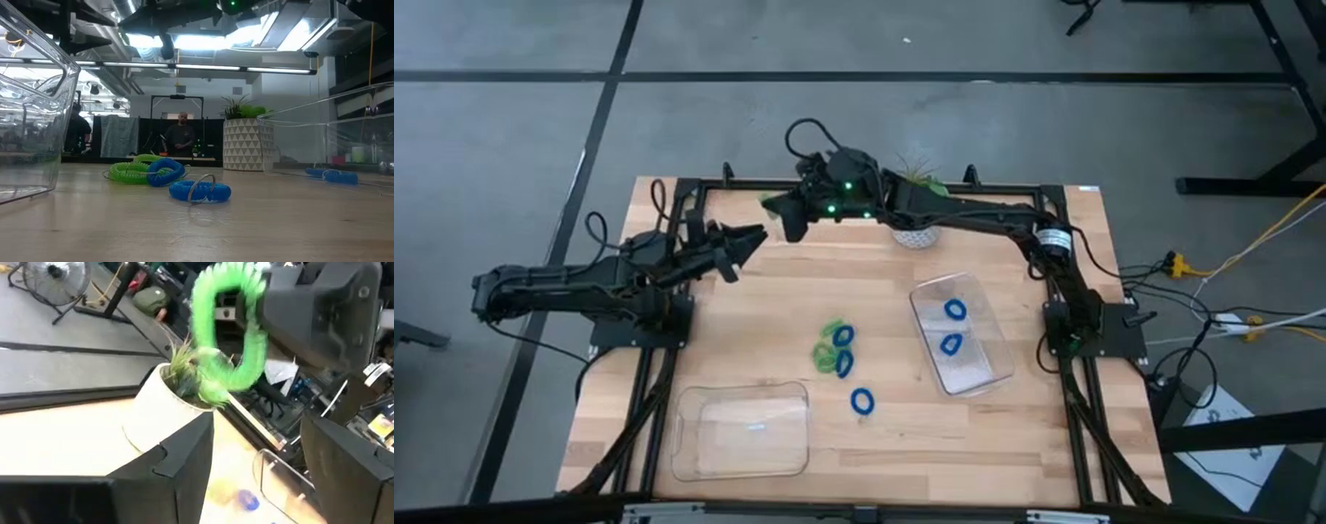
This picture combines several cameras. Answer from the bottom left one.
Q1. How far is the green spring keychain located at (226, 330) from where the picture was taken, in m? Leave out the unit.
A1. 0.136

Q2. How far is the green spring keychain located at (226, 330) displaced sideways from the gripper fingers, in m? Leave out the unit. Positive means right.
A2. -0.010

